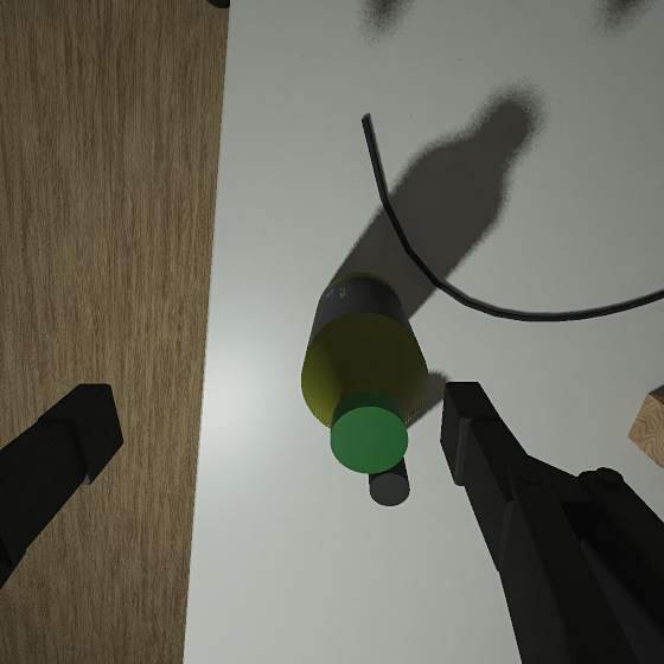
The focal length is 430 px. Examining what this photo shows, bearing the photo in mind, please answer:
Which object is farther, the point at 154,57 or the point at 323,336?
the point at 154,57

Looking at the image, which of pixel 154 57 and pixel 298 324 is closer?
pixel 298 324

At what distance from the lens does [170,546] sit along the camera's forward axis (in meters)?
1.328

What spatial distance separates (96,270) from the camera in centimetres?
104.2

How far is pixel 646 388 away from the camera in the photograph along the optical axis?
1.083ft

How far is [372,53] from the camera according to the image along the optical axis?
0.861 ft

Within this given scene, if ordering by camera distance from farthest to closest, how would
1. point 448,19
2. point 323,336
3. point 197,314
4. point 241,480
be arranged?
point 197,314
point 241,480
point 448,19
point 323,336

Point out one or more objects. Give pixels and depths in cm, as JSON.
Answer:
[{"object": "bottle", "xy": [364, 372], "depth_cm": 18.2}]

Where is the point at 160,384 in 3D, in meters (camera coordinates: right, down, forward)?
(-0.454, 0.140, 1.140)

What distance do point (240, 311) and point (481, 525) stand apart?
0.254 m

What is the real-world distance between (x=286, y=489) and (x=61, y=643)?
1721 mm

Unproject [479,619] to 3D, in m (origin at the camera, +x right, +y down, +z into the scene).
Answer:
(0.143, 0.279, 0.418)

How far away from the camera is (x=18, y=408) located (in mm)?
1181

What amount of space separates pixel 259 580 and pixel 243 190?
35.4cm

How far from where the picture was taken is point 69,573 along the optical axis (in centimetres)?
138.2

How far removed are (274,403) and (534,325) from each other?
207mm

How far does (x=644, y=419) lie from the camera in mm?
330

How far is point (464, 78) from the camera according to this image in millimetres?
265
